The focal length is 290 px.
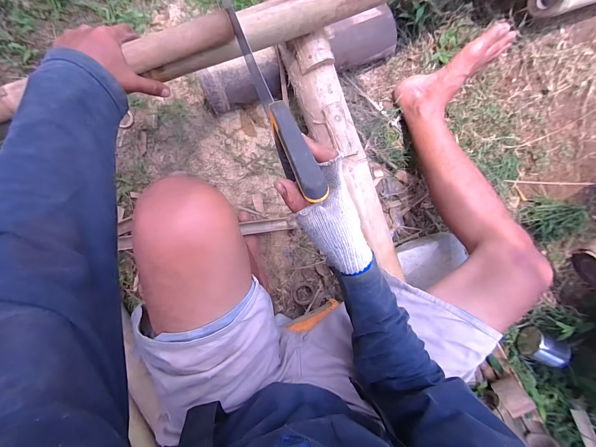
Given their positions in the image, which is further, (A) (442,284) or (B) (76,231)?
(A) (442,284)

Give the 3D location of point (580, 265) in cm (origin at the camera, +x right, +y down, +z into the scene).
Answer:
(48.6, 7.2, 49.5)

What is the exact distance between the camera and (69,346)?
23.4cm

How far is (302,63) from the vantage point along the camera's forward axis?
52.7cm

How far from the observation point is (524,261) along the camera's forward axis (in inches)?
18.26

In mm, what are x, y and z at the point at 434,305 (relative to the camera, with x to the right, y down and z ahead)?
(235, 141, 495)

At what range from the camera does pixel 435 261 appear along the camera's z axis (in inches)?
25.68

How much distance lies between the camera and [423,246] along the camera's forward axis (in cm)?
67.3

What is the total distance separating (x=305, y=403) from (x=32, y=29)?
952 mm

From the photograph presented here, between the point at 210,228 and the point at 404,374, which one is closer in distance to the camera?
the point at 210,228

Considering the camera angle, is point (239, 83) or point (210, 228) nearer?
point (210, 228)

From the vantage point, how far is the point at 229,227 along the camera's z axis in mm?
307

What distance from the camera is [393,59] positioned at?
0.708m

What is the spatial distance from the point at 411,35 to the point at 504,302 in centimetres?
62.0

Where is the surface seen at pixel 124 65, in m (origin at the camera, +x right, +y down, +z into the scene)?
(-0.245, -0.224, 0.408)

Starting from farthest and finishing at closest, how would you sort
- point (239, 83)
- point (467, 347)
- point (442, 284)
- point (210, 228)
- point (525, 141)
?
point (525, 141)
point (239, 83)
point (442, 284)
point (467, 347)
point (210, 228)

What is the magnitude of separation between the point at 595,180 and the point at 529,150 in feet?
0.513

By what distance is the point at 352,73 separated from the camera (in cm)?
71.4

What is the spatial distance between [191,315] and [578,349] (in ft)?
2.933

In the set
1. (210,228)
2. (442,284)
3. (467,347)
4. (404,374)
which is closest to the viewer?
(210,228)

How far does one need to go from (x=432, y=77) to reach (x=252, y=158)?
44.3 cm

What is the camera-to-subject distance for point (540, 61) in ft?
2.091

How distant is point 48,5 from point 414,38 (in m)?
0.850
